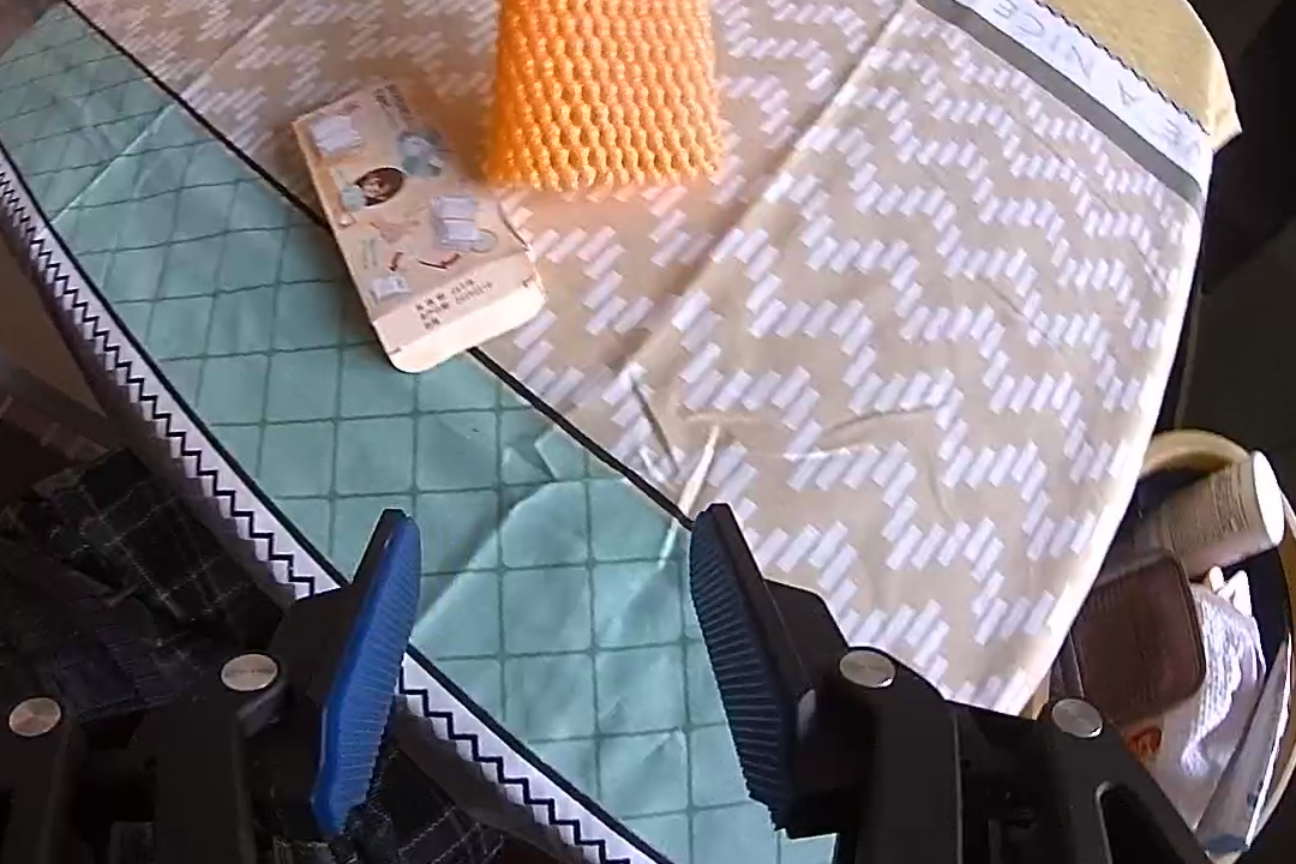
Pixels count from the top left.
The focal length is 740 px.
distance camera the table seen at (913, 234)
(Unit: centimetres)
Depth: 25 cm.
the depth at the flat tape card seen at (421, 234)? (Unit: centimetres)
Roughly 25 cm.
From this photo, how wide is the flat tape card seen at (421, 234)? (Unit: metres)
It measures about 0.06 m.
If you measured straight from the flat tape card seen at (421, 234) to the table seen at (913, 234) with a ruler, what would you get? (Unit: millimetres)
approx 181 mm
